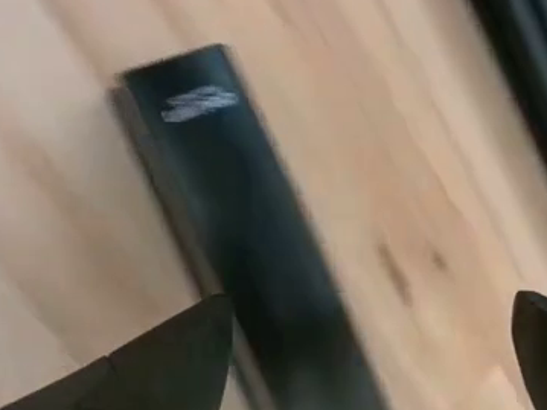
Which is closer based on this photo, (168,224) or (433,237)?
(168,224)

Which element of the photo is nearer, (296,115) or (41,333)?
(41,333)

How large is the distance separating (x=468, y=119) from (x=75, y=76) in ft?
0.473

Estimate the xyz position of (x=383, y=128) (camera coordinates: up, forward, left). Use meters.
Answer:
(0.029, 0.186, -0.042)

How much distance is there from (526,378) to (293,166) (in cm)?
10.6

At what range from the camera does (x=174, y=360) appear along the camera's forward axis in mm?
75

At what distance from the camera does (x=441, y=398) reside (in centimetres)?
19.7

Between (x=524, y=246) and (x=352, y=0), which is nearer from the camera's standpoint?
(x=352, y=0)

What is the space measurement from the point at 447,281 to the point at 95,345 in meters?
0.133

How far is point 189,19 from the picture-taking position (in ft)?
0.541

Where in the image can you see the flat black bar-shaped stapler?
(250,310)

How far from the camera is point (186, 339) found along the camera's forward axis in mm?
81

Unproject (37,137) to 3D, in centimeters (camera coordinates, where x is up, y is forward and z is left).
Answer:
(1.9, 15.3, 6.8)

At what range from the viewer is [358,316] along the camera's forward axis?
18.5cm

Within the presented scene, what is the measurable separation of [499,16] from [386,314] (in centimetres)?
12.7

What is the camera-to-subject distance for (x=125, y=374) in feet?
0.226

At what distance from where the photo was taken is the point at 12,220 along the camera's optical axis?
152 mm

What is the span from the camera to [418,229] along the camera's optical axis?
7.55 inches
